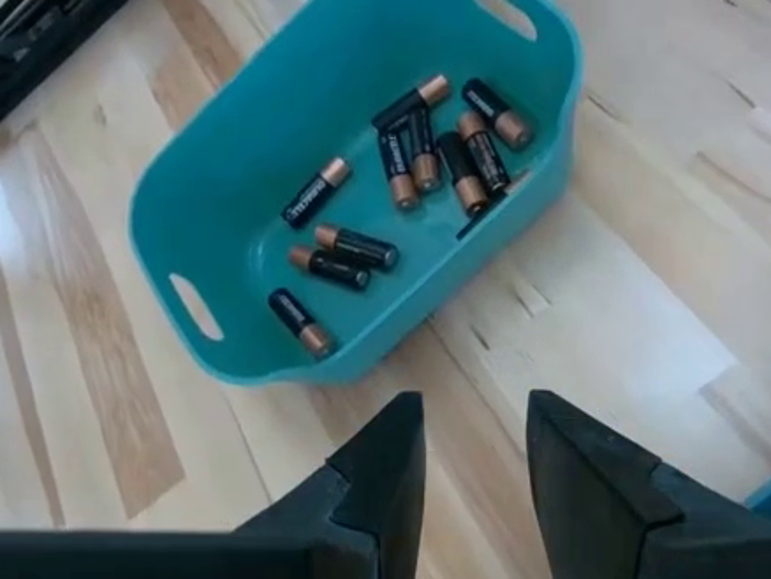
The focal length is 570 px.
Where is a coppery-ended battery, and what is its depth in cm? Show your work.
Location: (310, 199)
Opposite edges: (287, 222), (346, 164)
Size in pixels = sqrt((346 - 287)**2 + (222 - 164)**2) = 83 px
Real size ~ 4.7 cm
Distance from the camera = focal length * real size / size in pixels = 570 * 4.7 / 83 = 32.3 cm
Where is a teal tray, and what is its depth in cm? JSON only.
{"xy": [358, 50], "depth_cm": 30.2}
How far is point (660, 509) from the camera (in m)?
0.064
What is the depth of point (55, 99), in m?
0.490
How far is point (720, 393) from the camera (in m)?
0.234
